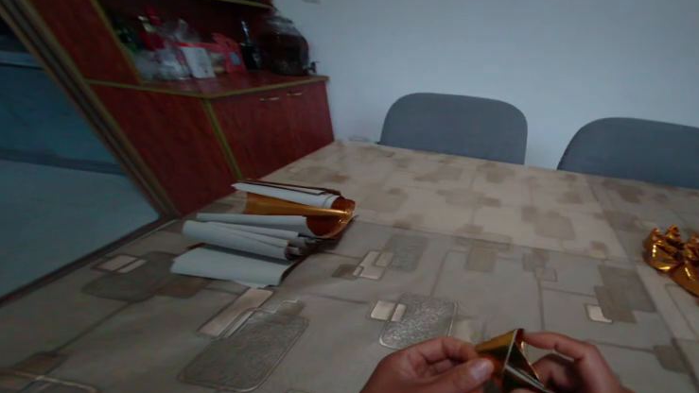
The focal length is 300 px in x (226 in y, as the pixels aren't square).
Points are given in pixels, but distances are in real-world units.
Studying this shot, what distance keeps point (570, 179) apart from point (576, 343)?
599 millimetres

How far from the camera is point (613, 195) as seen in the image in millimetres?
506

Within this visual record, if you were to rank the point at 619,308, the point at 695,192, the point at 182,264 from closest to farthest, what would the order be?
1. the point at 619,308
2. the point at 182,264
3. the point at 695,192

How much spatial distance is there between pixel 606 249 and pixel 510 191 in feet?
0.772

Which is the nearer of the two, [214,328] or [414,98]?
[214,328]

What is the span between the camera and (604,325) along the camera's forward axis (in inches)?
9.63

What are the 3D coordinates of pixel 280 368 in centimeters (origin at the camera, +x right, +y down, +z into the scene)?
(-5.6, 19.4, 27.9)

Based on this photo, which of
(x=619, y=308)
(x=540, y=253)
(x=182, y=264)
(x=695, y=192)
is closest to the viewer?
(x=619, y=308)

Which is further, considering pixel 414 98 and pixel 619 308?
pixel 414 98

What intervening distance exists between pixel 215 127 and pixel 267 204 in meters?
0.951

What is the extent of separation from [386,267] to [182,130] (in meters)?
1.252

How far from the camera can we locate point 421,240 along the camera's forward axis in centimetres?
42.2

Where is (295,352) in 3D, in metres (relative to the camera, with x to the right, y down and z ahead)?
(-0.046, 0.187, 0.291)

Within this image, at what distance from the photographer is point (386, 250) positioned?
409 millimetres

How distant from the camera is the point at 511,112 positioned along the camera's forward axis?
2.374ft

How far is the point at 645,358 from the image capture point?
0.203 m

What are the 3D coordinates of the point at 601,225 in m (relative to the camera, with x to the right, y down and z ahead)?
(0.430, 0.064, 0.412)

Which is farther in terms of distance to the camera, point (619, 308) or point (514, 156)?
point (514, 156)

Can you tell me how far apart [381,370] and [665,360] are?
0.286 metres

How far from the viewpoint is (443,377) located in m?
0.182

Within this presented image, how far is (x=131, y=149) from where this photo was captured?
62.13 inches

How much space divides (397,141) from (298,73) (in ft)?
3.811

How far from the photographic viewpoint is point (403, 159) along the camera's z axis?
0.723 metres
